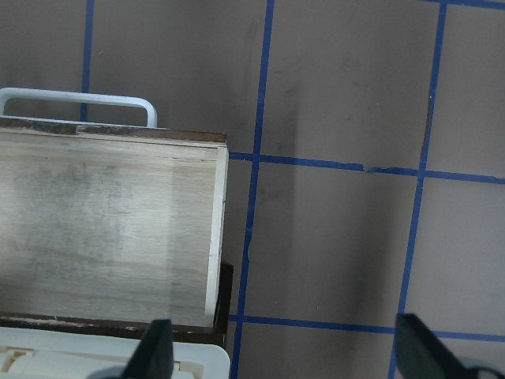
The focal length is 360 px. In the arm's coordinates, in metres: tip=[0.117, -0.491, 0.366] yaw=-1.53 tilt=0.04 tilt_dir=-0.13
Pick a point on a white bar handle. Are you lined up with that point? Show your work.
White bar handle: pixel (8, 94)
Going straight down, the gripper lands at: (261, 216)
Gap right in the image ≈ -0.261 m
Gap up in the image ≈ 0.150 m
Image right, in the arm's axes = (cos(yaw), sin(yaw)) = (cos(-1.53), sin(-1.53)) = (0.041, -0.999)
Image up, in the arm's axes = (-sin(yaw), cos(yaw)) = (0.999, 0.041)
Move = gap right · image right + gap up · image up = -0.261 · (0.041, -0.999) + 0.150 · (0.999, 0.041) = (0.139, 0.267) m
New position = tip + move = (0.117, -0.491) + (0.139, 0.267) = (0.256, -0.224) m
Distance to move = √(0.139² + 0.267²) = 0.301 m
Lined up (within 0.02 m)? 0.301 ≥ 0.02, so no
